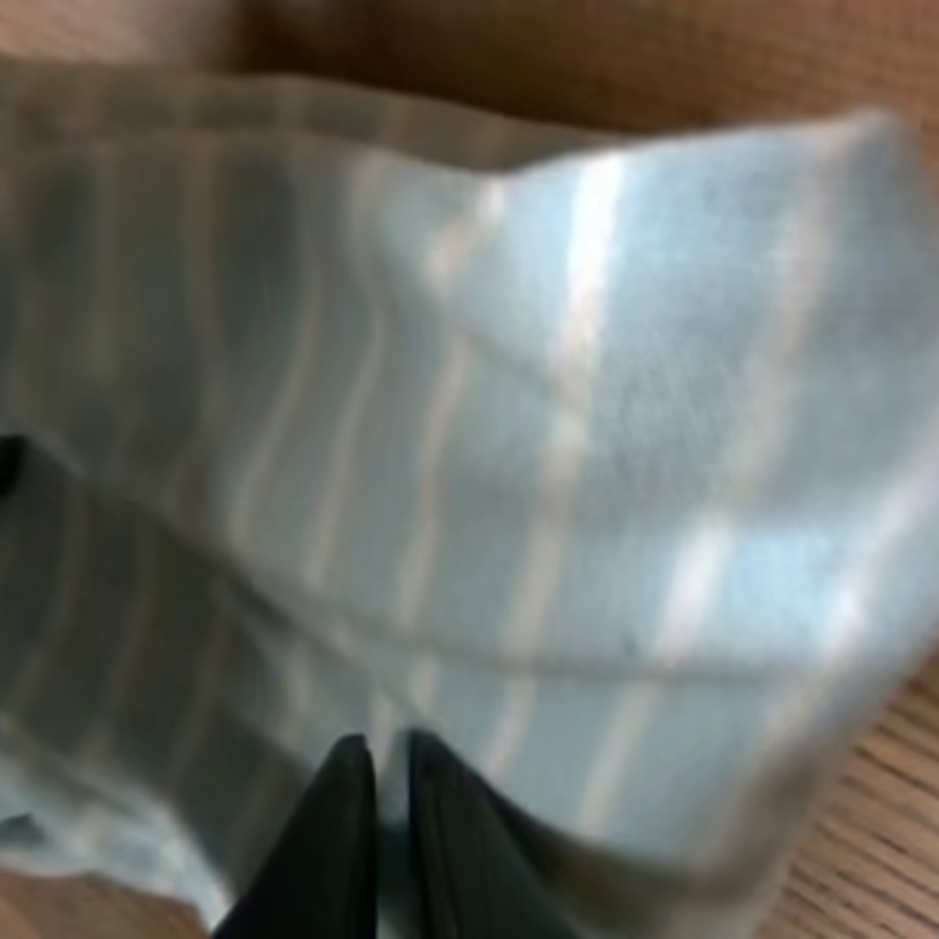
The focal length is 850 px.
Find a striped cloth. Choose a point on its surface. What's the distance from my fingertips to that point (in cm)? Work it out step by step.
Where the fingertips would meet: at (410, 777), depth ≈ 9.5 cm
Striped cloth: at (543, 421), depth ≈ 8.4 cm
Ahead = object depth - fingertip depth = 8.4 - 9.5 = -1.1 cm
Right of the fingertips ≈ 1.3 cm
Down from the fingertips ≈ -3.9 cm
Total distance = √(ahead² + right² + down²) = √((-1.1)² + 1.3² + (-3.9)²) = 4.3 cm
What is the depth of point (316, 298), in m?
0.094
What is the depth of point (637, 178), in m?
0.076
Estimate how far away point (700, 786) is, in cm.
8.4
